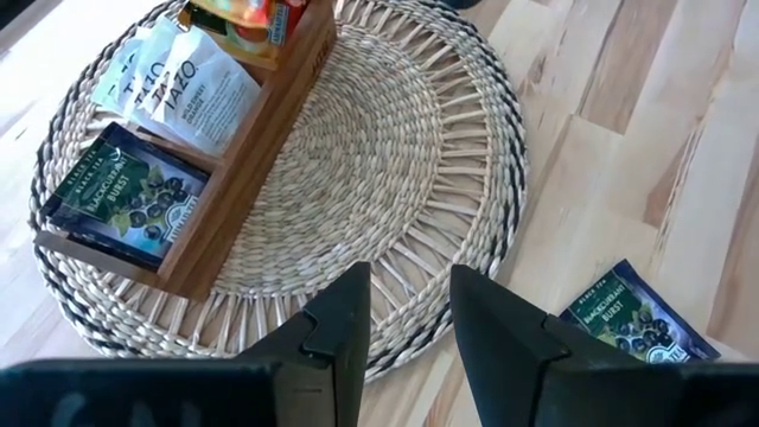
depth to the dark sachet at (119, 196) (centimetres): 22.3
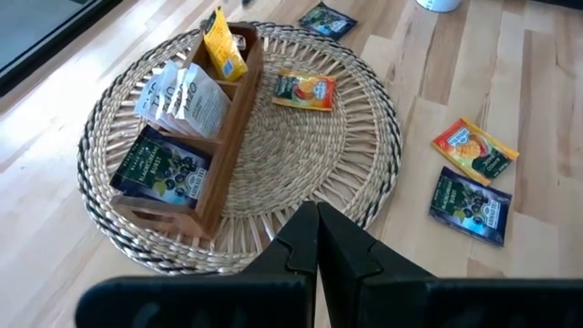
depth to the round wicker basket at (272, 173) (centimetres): 32.8
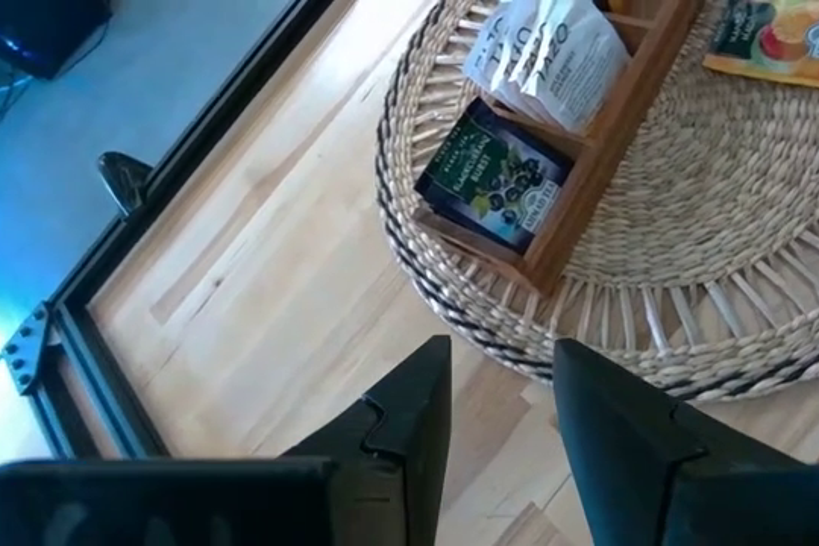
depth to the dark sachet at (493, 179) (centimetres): 28.2
